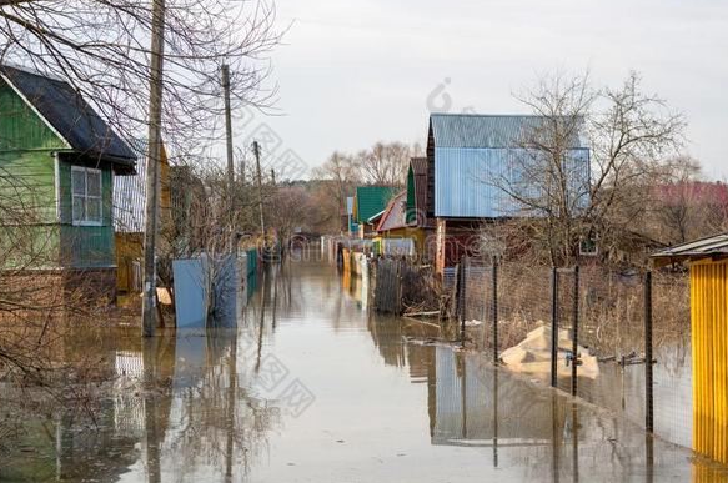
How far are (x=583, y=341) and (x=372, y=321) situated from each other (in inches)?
293

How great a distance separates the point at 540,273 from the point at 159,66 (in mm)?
11560

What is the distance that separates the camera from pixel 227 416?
1093 cm

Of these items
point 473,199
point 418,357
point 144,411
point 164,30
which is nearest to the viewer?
point 164,30

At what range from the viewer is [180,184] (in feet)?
83.8

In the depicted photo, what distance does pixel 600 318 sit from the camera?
17.1m

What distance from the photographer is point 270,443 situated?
374 inches

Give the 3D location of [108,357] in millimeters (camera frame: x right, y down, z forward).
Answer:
(-4293, 1948, 15830)

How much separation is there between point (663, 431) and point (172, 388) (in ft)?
21.1

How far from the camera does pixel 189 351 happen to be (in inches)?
670

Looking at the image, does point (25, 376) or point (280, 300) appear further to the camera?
point (280, 300)

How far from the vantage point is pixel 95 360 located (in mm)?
14205

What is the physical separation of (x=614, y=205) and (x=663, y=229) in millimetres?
15698

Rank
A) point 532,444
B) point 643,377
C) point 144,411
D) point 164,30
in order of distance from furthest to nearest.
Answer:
point 643,377
point 144,411
point 532,444
point 164,30

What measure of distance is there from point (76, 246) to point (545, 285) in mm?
11338

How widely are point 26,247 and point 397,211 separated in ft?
140

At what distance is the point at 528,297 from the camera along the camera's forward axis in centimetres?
1785

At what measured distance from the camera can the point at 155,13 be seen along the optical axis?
746 cm

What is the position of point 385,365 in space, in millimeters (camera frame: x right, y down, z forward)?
(349, 2031, 15519)

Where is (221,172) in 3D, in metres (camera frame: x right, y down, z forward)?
(-5.32, -2.57, 35.27)

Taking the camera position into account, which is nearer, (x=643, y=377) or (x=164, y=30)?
(x=164, y=30)

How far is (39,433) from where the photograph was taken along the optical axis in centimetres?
969

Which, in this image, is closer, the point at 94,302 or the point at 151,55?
the point at 151,55
